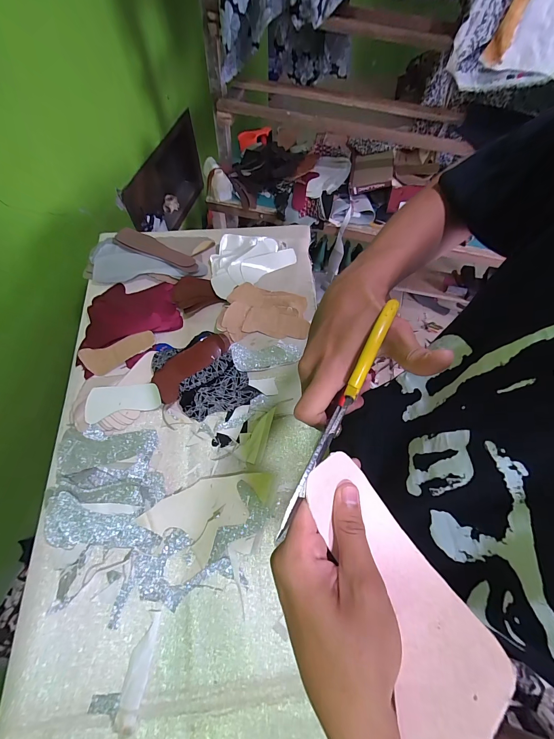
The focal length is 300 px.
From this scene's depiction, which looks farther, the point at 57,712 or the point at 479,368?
the point at 57,712

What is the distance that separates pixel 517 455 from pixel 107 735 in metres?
0.69

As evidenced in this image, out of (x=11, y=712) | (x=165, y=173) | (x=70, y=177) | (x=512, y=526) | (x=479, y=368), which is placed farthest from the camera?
(x=165, y=173)

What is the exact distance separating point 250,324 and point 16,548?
4.049ft

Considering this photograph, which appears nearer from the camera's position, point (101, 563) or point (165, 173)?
point (101, 563)

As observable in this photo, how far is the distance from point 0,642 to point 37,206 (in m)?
1.50

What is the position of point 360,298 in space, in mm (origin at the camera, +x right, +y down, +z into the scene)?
(74, -63, 269)

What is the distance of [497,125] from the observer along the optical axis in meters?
1.02

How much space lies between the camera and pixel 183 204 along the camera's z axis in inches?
62.50

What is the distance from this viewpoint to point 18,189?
3.152 ft

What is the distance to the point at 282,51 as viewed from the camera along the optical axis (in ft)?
2.93

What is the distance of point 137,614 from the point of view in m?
0.52

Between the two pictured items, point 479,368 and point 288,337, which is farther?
point 288,337

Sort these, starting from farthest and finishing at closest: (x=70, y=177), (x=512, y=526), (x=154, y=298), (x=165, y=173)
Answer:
(x=165, y=173)
(x=70, y=177)
(x=154, y=298)
(x=512, y=526)

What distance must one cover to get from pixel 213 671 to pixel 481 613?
1.591 ft

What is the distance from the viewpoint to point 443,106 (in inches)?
39.74

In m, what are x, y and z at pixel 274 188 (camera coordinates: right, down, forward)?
(-0.010, -0.669, 1.127)

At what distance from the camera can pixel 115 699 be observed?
47.5cm

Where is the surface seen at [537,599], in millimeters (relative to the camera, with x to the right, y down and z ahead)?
(161, 142, 188)

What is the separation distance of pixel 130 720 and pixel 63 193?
1.38 m

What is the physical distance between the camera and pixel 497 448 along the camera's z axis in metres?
0.21

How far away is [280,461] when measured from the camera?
642mm

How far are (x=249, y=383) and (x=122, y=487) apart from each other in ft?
1.08
